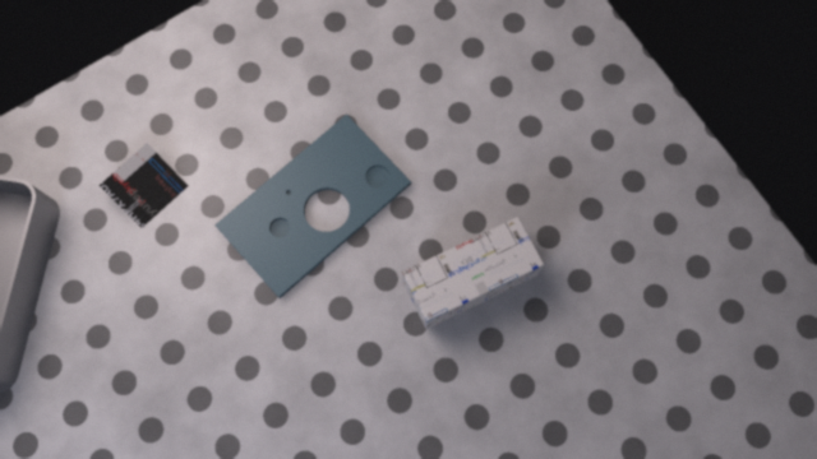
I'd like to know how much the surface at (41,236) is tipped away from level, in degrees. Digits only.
90

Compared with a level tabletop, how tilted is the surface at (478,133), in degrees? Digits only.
0

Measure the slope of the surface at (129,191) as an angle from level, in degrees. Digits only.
29

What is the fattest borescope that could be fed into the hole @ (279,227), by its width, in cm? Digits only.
1.9

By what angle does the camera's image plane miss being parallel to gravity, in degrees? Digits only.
76

